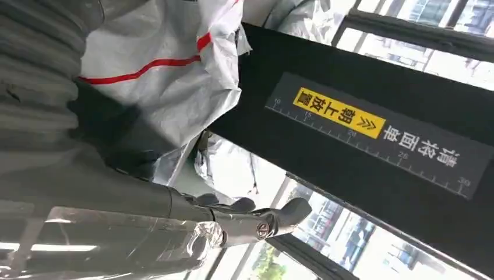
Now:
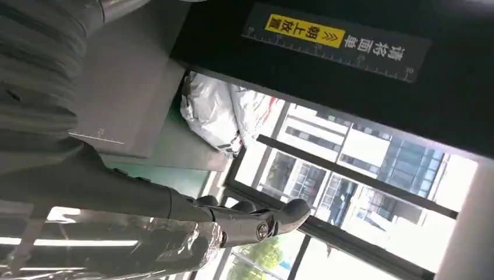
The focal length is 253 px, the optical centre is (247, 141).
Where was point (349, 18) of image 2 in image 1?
[392, 106]
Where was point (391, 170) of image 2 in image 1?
hidden
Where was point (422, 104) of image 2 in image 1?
[480, 228]
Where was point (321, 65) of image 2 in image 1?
[354, 156]
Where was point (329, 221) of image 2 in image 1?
[343, 261]
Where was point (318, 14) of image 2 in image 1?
[356, 96]
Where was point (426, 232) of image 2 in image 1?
out of view
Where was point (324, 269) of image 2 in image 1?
out of view
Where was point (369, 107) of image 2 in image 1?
[408, 218]
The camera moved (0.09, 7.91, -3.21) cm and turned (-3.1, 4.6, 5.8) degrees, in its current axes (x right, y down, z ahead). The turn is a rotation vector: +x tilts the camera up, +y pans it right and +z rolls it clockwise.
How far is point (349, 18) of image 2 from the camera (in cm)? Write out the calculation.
Match in image 1: (392, 106)
Lens distortion: small
Corrected for the turn = (392, 106) rotated by (3.1, -4.6, -5.8) degrees = (363, 81)
Disparity in y = 81 − 18 = 63 px
Pixels from centre = 81 − 141 = -60 px
Depth = (focal length × move down − pixels from centre × move ahead) ÷ disparity = (253 × 7.91 − (-60) × (-3.21)) ÷ 63 = (2001.23 − 192.6) ÷ 63 = 1808.63 ÷ 63 = 28.7 cm
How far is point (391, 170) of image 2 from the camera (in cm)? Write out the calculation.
Match in image 1: hidden, so can't triangulate
Depth ≈ 237.5 cm
